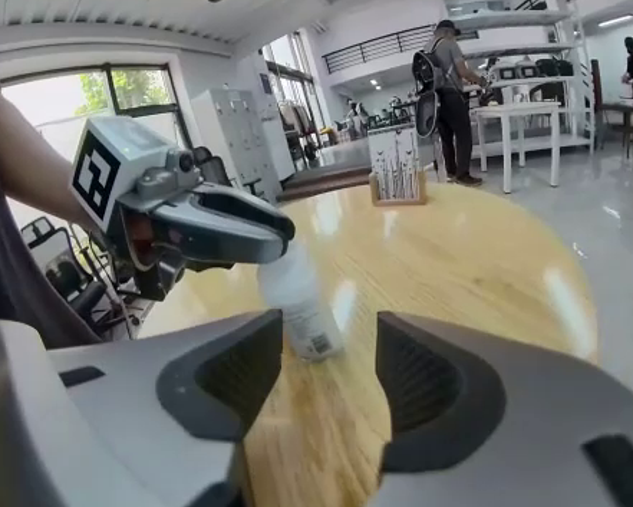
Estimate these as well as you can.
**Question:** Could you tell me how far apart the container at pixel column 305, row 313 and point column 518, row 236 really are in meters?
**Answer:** 0.267

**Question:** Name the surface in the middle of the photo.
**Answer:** A round, light wooden table

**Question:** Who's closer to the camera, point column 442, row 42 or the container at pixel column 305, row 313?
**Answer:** container at pixel column 305, row 313

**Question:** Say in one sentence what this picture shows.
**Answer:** A hand-held gripper holds a white bottle over a round wooden table, while the jaws of another gripper reach in from the bottom of the view.

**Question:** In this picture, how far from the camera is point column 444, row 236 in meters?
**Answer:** 0.266

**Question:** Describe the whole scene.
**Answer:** In a bright indoor space with white walls and large windows, a grey gripper with a black-and-white square marker is at a white bottle above a shiny wooden table, and a second gripper's dark-tipped jaws fill the foreground. A small stand with a patterned card sits at the table's far edge. Behind it, a person in a cap and backpack stands near white tables and shelves, with chairs and lockers off to the left.

